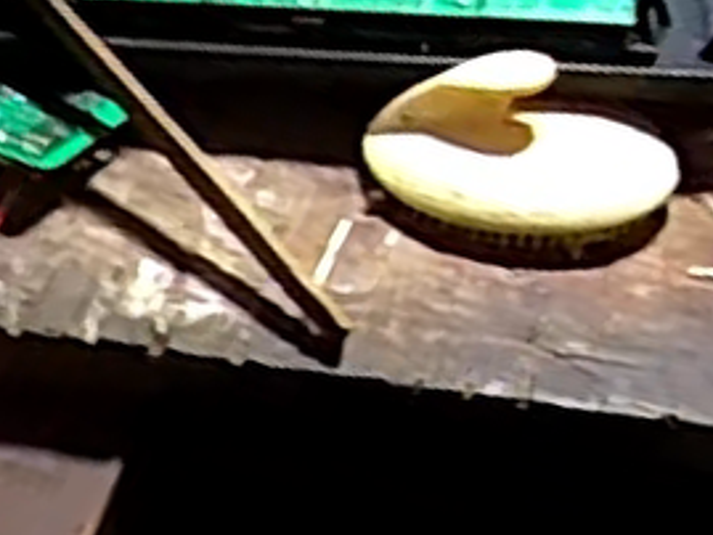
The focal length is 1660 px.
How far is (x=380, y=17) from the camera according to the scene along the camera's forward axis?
0.522 meters

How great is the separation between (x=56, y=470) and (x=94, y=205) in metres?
0.083

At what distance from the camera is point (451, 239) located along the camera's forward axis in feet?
1.604

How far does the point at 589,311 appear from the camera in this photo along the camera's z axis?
47.7 centimetres

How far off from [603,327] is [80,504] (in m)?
0.153

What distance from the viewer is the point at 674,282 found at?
48.8 cm

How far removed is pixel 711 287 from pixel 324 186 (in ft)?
0.395

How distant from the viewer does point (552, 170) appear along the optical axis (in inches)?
19.67

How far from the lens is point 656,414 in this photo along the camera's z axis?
1.467 ft

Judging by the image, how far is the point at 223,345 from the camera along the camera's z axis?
45.6 cm

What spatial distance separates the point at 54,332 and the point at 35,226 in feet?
0.137

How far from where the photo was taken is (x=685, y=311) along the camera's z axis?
0.479m

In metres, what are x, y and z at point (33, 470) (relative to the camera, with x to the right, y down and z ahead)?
(-0.090, 0.056, 0.461)

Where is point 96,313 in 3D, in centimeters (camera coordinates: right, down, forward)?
(-7.2, 1.3, 46.2)

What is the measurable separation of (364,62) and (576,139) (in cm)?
6.9

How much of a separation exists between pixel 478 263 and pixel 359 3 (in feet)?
0.327

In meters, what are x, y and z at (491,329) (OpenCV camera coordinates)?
(0.038, 0.017, 0.467)

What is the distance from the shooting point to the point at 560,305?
1.569ft
